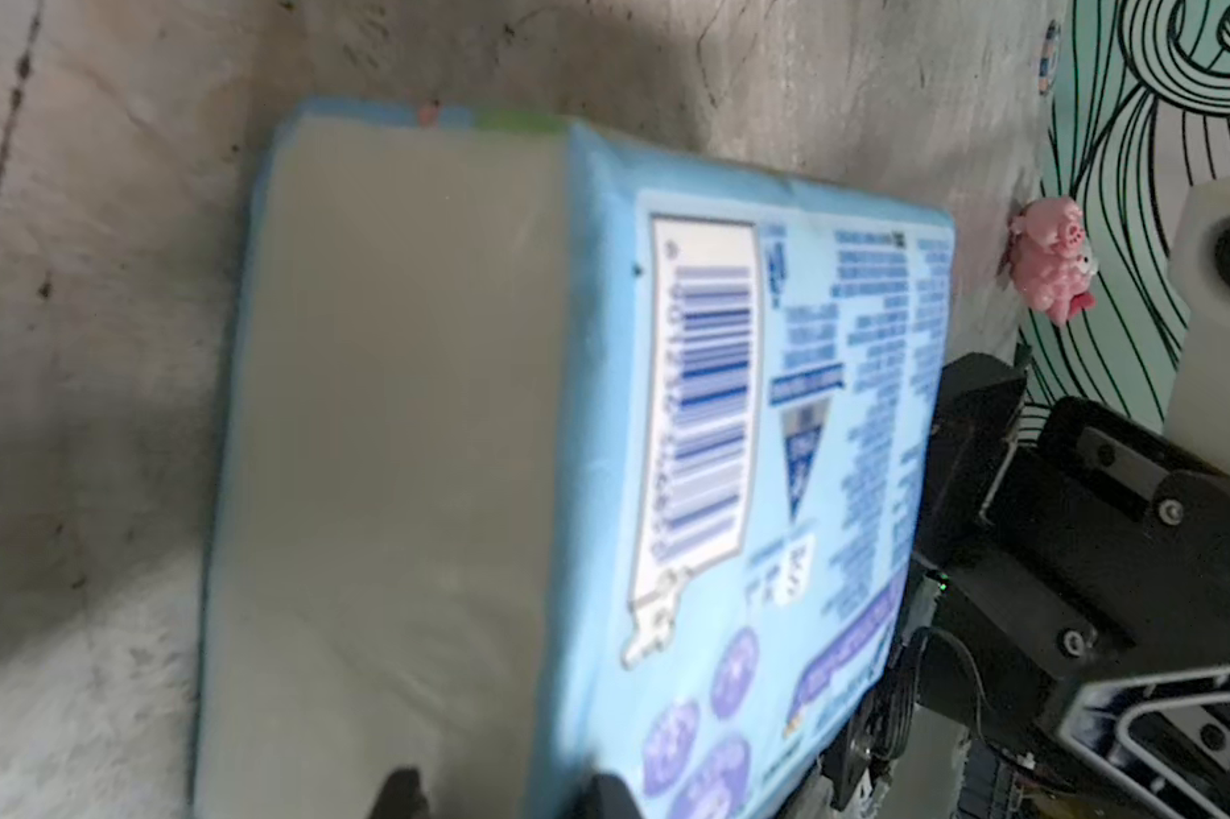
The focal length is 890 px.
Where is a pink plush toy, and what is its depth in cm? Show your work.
Pixel: (1051, 243)
Opposite edges: (1034, 202), (1067, 320)
Apparent size = sqrt((1067 - 1034)**2 + (320 - 202)**2) = 123 px
Actual size ~ 7.2 cm
Distance from the camera = focal length * actual size / apparent size = 890 * 7.2 / 123 = 52.1 cm
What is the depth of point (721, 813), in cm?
12.5
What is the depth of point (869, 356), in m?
0.15
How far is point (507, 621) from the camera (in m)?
0.09
